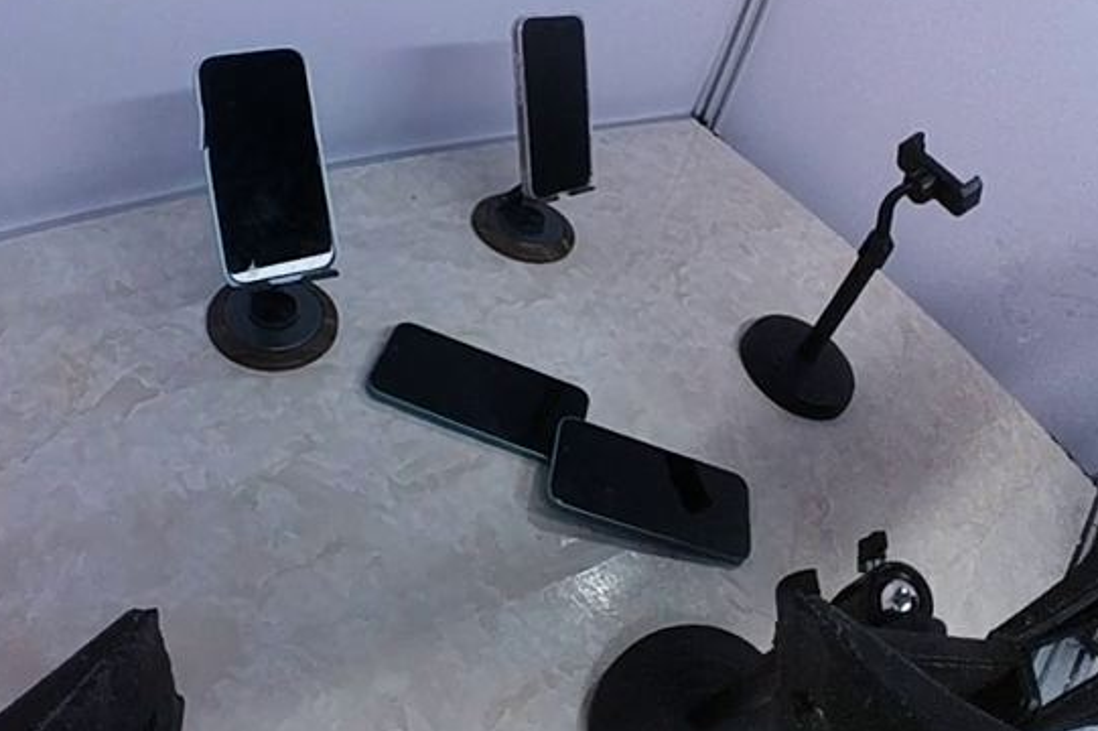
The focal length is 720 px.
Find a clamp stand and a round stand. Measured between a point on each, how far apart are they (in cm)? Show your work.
Clamp stand: pixel (518, 226), depth ~ 63.1 cm
Round stand: pixel (270, 327), depth ~ 47.8 cm
Gap in the image plane ~ 19.8 cm
Depth gap = 63.1 - 47.8 = 15.3 cm
Straight-line distance = sqrt(gap in the image plane**2 + depth gap**2) = sqrt(19.8**2 + 15.3**2) = 25.0 cm
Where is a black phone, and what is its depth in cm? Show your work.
Pixel: (459, 386)
Edge pixels: (379, 355), (557, 424)
Size in pixels = sqrt((557 - 379)**2 + (424 - 355)**2) = 191 px
True size ~ 12.9 cm
Depth = focal length * true size / size in pixels = 720 * 12.9 / 191 = 48.6 cm
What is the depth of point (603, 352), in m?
0.548
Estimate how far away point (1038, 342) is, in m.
0.649
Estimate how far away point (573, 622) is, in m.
0.375
